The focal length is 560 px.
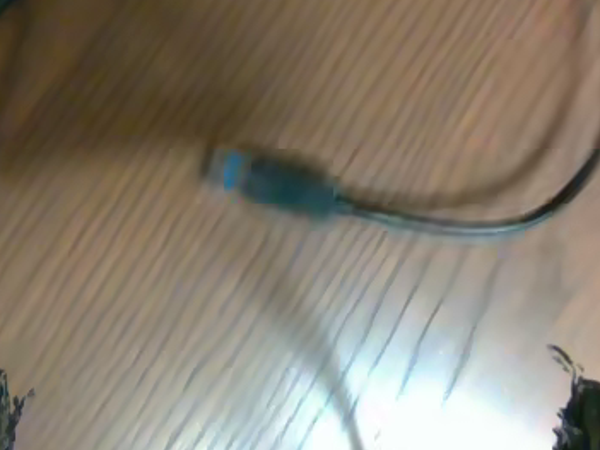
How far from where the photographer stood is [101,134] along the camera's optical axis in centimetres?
16.4

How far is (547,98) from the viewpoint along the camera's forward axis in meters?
0.195

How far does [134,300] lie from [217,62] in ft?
0.255

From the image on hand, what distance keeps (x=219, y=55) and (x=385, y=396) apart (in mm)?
125

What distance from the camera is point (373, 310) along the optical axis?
188 mm

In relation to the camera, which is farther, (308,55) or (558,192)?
(558,192)

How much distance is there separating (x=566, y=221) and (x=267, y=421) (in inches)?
4.95

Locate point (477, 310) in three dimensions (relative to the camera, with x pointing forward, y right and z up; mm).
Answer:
(197, 62, -30)

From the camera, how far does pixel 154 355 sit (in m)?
0.174

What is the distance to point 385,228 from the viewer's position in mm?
187

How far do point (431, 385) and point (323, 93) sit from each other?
4.20 inches

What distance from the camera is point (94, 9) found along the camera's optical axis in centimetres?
16.0

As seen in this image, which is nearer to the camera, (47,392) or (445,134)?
(47,392)

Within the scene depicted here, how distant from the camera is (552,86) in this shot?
0.639 feet

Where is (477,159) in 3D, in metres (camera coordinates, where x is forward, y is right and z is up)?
(0.191, 0.060, 0.022)

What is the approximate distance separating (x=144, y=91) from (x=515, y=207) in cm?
13.0

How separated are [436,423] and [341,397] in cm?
3.7

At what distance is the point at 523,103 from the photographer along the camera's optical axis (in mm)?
193

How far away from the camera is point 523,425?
0.672 feet

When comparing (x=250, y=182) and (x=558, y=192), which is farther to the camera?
(x=558, y=192)

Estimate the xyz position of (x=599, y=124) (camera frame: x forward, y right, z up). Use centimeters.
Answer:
(20.0, 10.5, 3.5)
